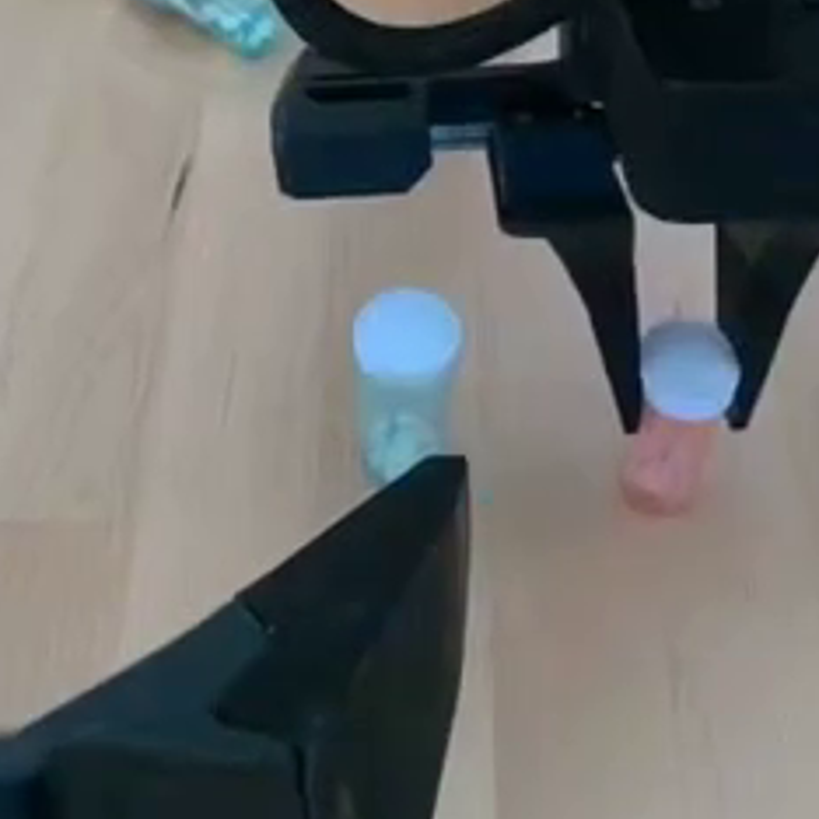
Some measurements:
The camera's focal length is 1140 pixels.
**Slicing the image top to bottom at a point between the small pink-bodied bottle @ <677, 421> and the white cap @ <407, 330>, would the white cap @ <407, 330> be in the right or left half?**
Left.

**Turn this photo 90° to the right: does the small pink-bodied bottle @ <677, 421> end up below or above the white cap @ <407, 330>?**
Below.

